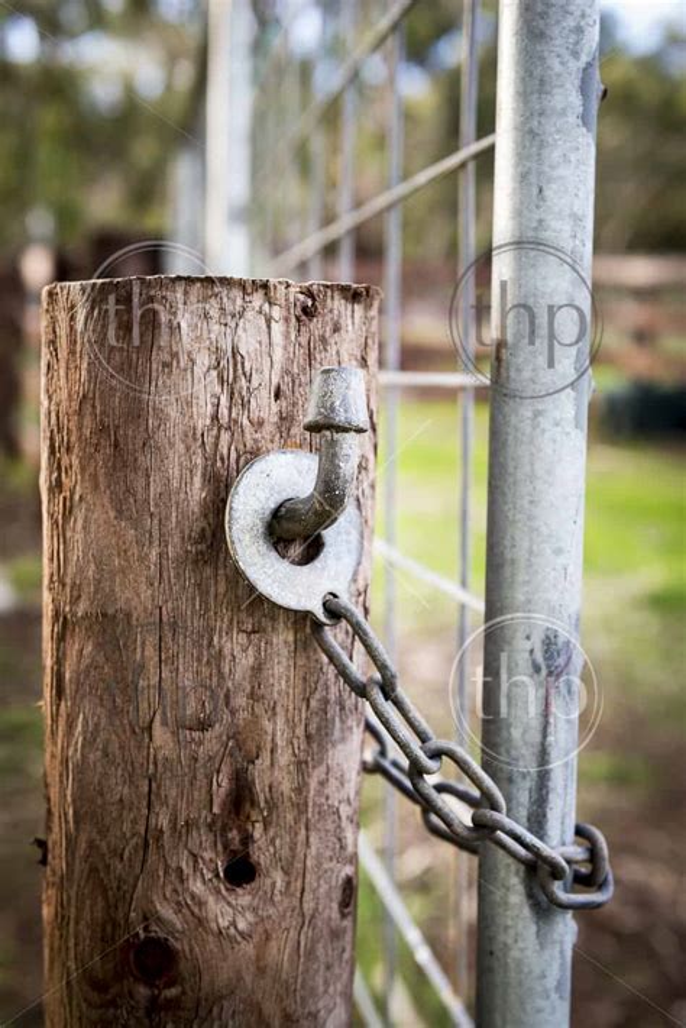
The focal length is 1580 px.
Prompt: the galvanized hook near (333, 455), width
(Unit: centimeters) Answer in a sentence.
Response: A gripper closing on the galvanized hook near (333, 455) needs an opening of about 2.2 centimeters.

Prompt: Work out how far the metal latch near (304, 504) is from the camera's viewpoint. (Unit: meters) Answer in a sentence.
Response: Along the camera's viewing axis, the metal latch near (304, 504) is 0.579 meters out.

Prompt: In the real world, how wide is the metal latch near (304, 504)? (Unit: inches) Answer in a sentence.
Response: The span of the metal latch near (304, 504) from edge to edge is 1.9 inches.

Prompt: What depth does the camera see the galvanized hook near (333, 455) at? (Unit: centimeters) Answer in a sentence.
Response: The galvanized hook near (333, 455) lies at roughly 56.8 centimeters from the camera.

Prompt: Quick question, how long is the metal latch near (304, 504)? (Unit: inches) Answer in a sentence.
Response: The real-world length of the metal latch near (304, 504) comes to approximately 3.5 inches.

